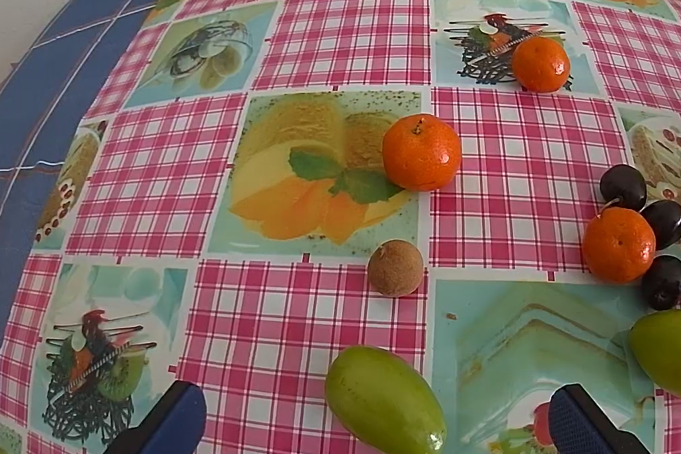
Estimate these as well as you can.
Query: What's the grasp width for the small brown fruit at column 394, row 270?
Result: 1 inch
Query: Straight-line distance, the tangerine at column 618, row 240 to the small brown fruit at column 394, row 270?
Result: 4 inches
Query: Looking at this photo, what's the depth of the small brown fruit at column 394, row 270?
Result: 7 inches
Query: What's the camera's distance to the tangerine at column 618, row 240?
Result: 6 inches
